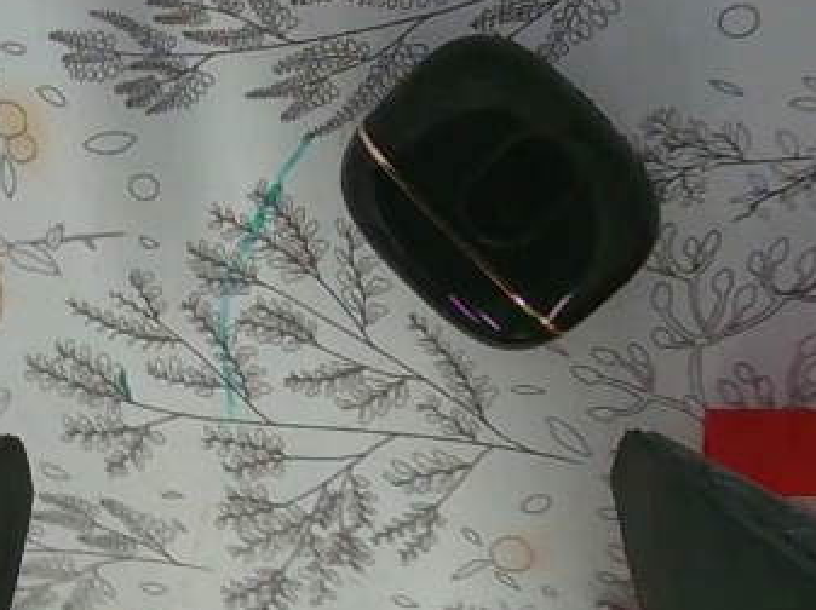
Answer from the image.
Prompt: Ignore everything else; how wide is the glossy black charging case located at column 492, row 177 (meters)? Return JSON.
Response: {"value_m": 0.052}

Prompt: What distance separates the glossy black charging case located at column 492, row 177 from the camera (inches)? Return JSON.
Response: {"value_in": 6.9}

